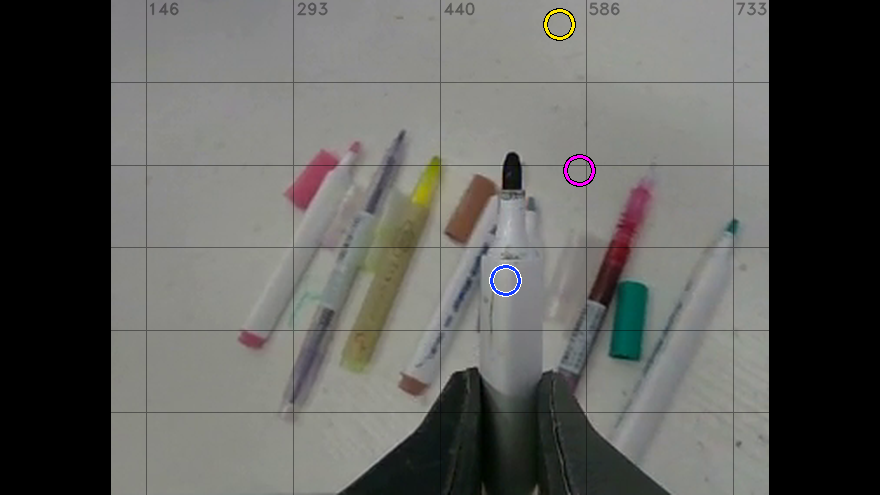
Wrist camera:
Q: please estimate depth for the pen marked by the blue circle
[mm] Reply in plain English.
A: 134 millimetres from the camera.
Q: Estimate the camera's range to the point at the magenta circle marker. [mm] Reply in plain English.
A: 300 millimetres from the camera.
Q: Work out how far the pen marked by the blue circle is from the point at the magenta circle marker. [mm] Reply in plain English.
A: Best guess: 178 millimetres.
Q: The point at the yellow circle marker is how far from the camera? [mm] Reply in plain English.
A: It's 328 millimetres away.
